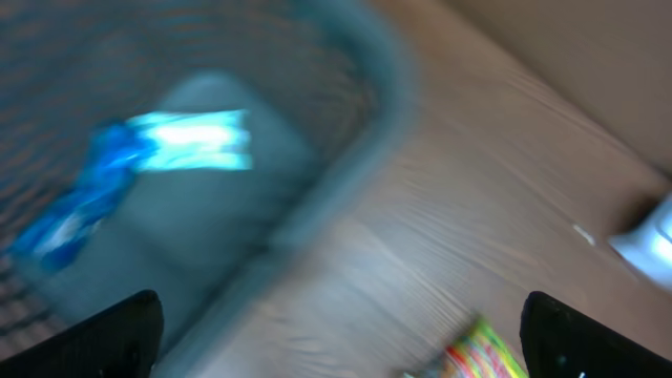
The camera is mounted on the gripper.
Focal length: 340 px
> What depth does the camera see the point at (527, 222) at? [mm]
The point at (527, 222) sits about 515 mm away.
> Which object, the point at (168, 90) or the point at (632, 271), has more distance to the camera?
The point at (632, 271) is more distant.
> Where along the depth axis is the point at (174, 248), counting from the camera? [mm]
Estimated at 430 mm.
